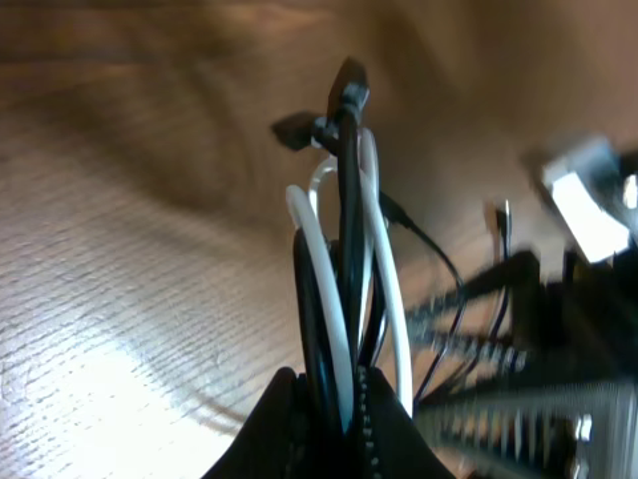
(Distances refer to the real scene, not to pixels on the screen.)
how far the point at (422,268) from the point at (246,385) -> ~13.7 centimetres
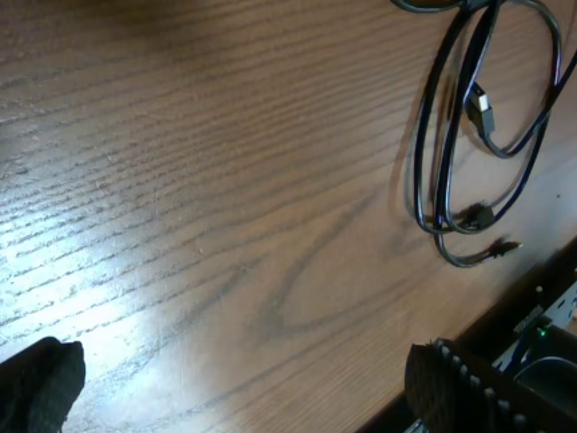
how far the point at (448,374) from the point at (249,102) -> ~11.7 centimetres
